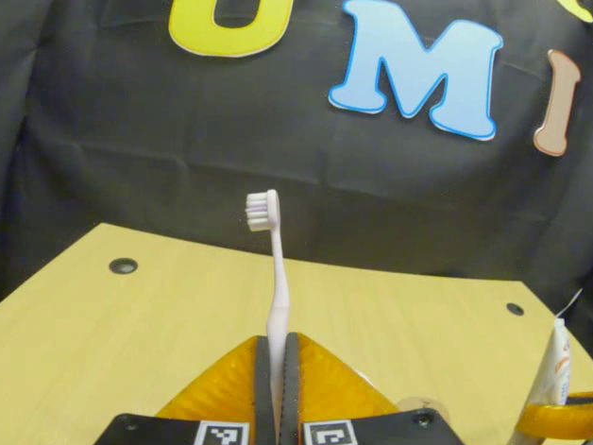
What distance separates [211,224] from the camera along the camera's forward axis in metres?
0.692

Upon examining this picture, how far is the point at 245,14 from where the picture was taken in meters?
0.516

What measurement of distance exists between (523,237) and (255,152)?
2.370ft

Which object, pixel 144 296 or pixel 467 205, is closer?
pixel 144 296

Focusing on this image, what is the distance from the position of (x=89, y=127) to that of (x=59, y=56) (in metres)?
0.294

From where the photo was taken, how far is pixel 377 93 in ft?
1.894

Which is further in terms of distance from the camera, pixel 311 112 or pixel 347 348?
pixel 311 112

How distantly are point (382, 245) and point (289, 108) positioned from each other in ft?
1.349

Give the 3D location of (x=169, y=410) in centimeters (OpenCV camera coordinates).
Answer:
(-3.8, 6.9, 7.2)

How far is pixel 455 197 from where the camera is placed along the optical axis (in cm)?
64.6

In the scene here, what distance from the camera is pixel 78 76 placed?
0.556 meters

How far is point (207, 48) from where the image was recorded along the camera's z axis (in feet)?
1.775

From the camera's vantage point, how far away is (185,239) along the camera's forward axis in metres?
0.716

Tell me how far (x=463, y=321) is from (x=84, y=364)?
0.676 meters

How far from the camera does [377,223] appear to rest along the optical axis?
67.7 cm

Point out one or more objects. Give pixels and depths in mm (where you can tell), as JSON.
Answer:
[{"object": "tube", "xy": [550, 374]}, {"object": "wooden desktop", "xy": [88, 347], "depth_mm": 312}, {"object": "pale pink toothbrush", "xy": [278, 289]}]

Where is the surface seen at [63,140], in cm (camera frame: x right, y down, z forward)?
(-63.4, -25.4, 62.0)

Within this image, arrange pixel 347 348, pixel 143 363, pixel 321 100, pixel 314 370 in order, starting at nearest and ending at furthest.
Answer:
pixel 314 370
pixel 143 363
pixel 347 348
pixel 321 100
